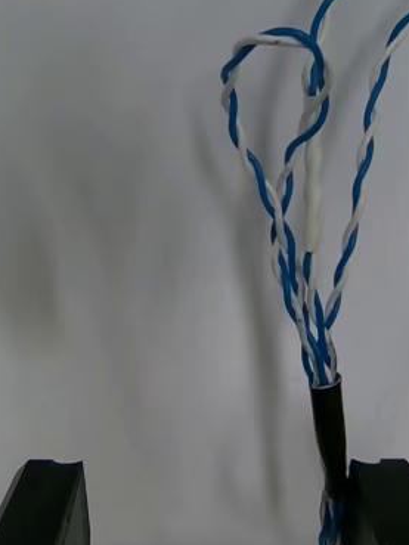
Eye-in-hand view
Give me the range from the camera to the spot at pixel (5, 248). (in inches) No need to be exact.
Maybe 5 inches.
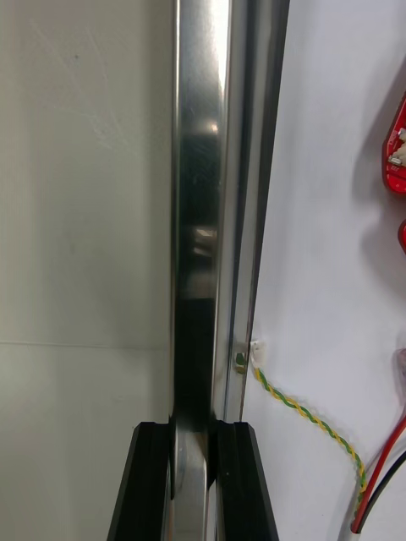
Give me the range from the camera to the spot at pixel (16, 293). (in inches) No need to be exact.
Maybe 4 inches.
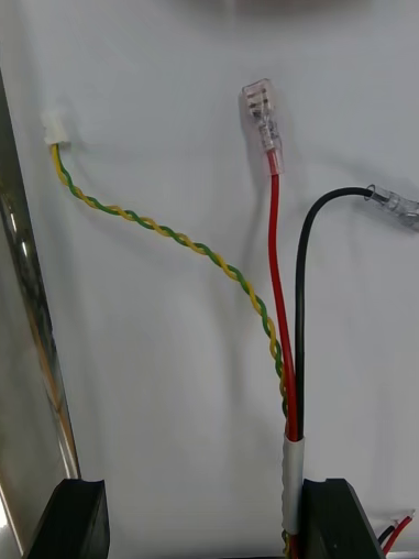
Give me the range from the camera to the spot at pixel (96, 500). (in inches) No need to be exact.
Maybe 4 inches.
